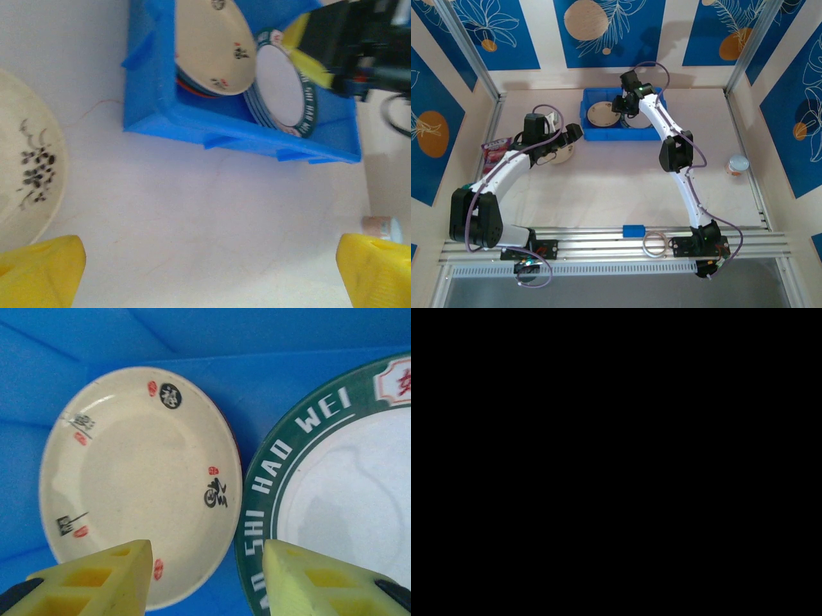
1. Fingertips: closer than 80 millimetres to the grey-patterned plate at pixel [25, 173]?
No.
